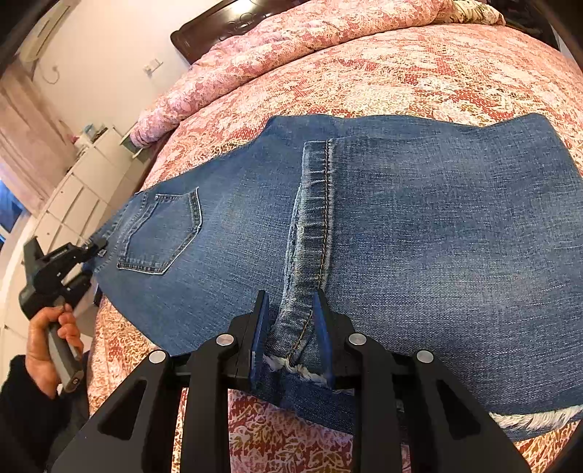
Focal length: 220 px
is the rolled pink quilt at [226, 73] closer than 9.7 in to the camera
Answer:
no
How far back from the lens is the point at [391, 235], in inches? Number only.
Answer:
4.4
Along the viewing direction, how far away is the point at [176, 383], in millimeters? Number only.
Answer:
61
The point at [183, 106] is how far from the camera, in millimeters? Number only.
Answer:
618
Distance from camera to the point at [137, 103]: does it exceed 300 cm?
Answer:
no
